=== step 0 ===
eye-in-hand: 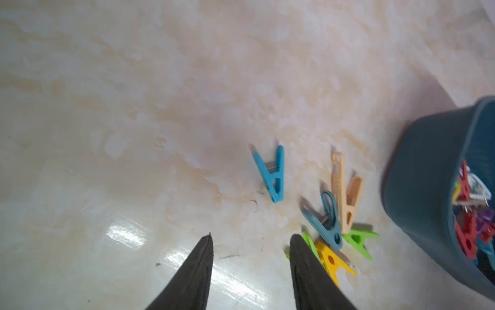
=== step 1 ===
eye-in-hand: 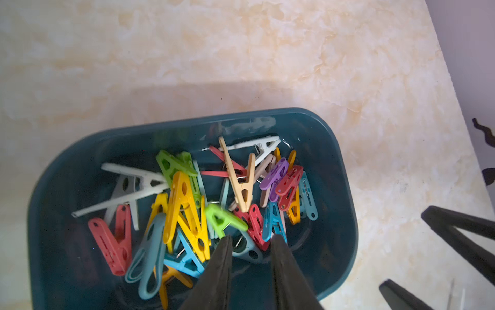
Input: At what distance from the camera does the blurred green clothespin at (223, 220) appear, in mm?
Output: 178
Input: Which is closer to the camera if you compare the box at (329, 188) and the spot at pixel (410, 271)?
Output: box at (329, 188)
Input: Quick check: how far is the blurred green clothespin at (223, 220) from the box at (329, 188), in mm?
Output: 128
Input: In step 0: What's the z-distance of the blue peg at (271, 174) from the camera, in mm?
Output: 155
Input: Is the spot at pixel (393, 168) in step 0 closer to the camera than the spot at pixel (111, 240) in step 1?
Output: no
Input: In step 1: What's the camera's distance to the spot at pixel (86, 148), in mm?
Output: 116
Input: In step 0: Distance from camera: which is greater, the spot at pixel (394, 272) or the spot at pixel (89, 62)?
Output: spot at pixel (394, 272)
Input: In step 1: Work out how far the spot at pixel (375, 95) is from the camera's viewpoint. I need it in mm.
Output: 307
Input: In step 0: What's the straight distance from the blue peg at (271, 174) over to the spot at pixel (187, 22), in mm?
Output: 139
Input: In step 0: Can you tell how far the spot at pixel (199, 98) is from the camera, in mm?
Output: 144
